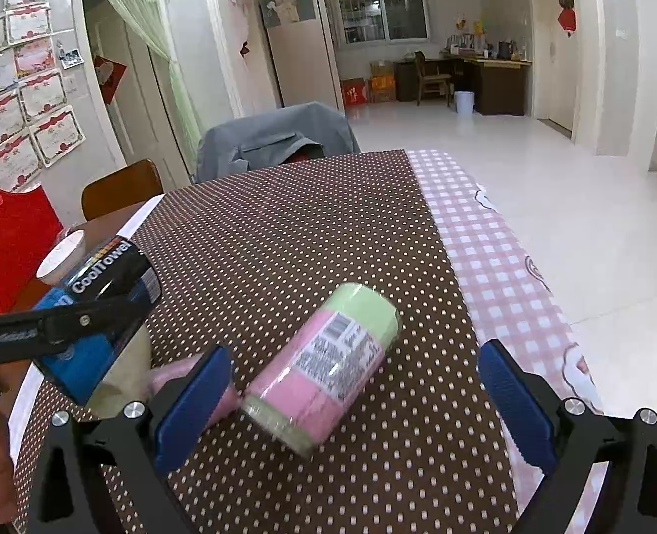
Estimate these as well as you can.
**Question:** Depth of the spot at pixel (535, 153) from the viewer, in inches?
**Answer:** I'd estimate 82.5 inches.

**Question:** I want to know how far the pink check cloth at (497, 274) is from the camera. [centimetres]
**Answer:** Depth: 30.2 centimetres.

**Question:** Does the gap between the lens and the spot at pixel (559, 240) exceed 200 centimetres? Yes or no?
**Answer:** No

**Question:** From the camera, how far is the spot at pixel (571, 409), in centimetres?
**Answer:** Somewhere near 5.6 centimetres.

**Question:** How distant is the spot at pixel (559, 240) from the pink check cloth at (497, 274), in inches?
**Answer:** Looks like 57.1 inches.

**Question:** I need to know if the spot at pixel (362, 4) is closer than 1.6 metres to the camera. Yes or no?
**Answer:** No

